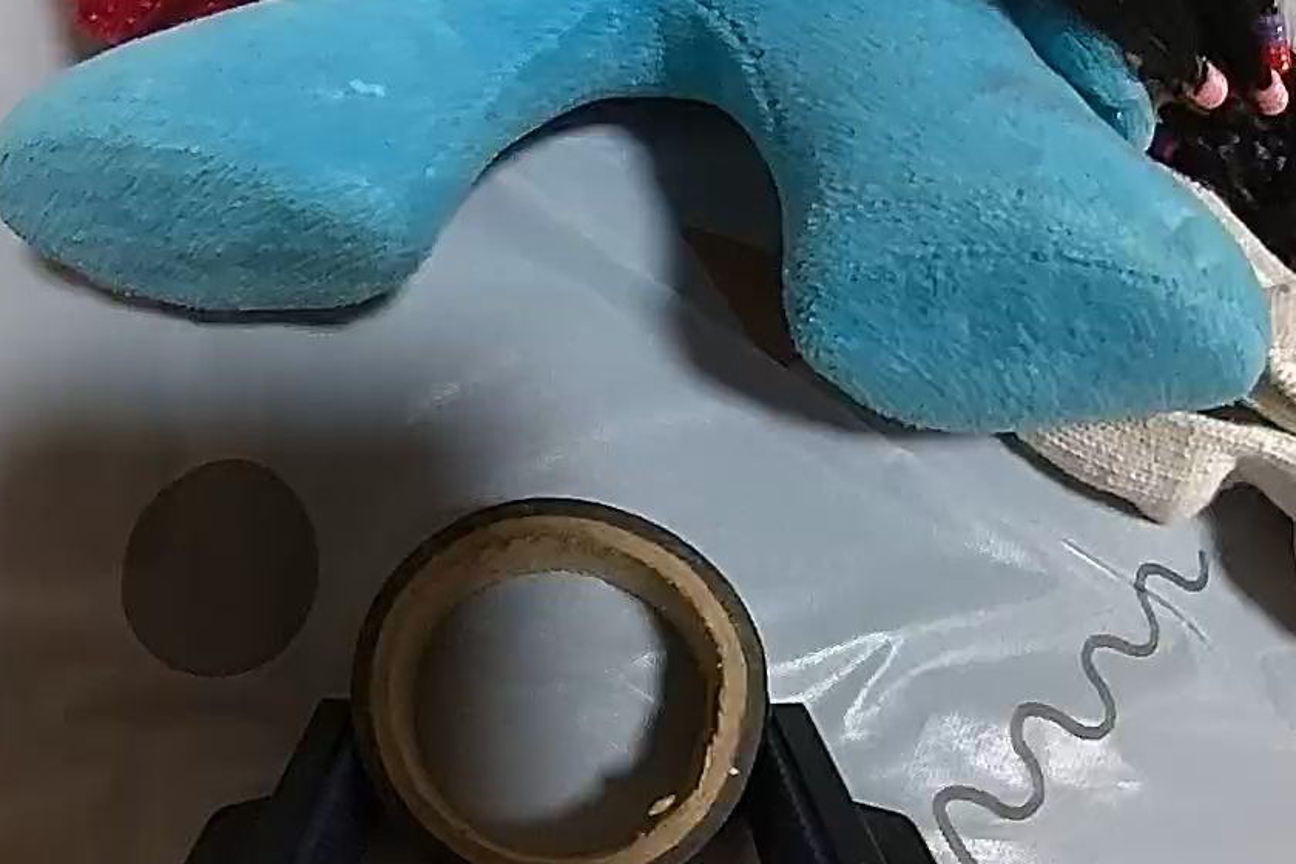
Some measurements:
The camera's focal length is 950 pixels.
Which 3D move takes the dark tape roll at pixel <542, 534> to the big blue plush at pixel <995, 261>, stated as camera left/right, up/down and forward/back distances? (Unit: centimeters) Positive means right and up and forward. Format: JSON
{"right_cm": 5.2, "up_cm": 3.2, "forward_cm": -2.1}
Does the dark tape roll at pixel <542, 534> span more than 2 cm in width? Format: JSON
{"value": true}
